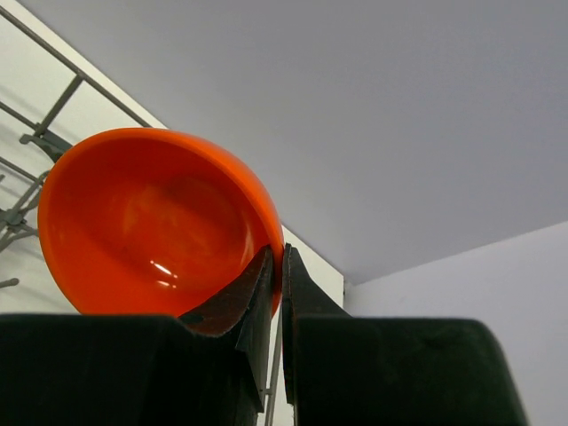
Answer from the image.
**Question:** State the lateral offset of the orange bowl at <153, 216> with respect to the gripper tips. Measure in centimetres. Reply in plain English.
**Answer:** The lateral shift required before the jaws line up with the orange bowl at <153, 216> is 6.7 cm left.

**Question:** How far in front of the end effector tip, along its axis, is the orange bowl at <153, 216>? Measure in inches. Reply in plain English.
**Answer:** In the pointing direction, the distance still to close between the jaws and the orange bowl at <153, 216> is 1.3 in.

